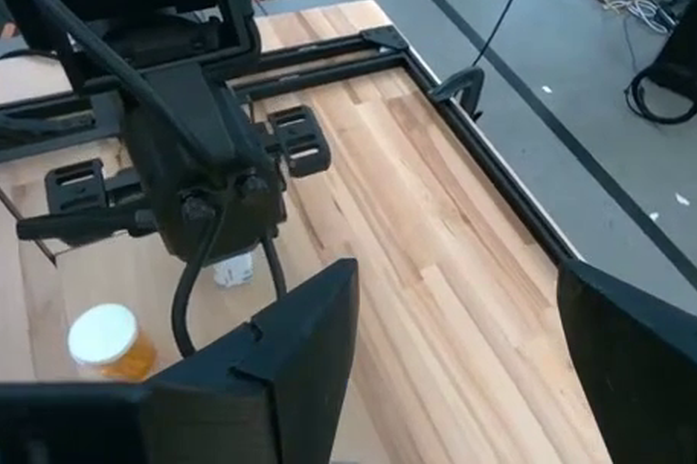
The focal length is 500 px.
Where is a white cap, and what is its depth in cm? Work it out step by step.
Pixel: (104, 331)
Edge pixels: (103, 304), (103, 364)
Apparent size = 364 - 304 = 60 px
True size ≈ 4.5 cm
Distance from the camera = focal length * true size / apparent size = 500 * 4.5 / 60 = 37.5 cm
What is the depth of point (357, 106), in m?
0.71
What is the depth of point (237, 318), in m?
0.45
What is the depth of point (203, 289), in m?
0.46
